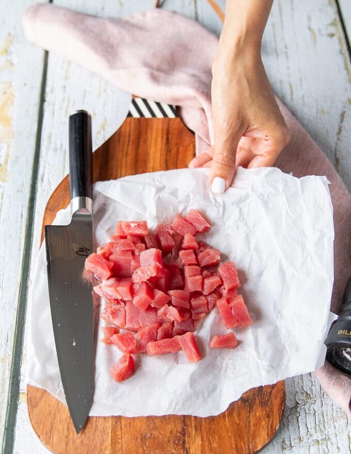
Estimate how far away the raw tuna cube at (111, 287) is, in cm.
62.4
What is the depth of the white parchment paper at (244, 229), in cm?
62.3
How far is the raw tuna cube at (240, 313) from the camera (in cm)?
60.8
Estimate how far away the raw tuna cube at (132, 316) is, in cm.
61.3
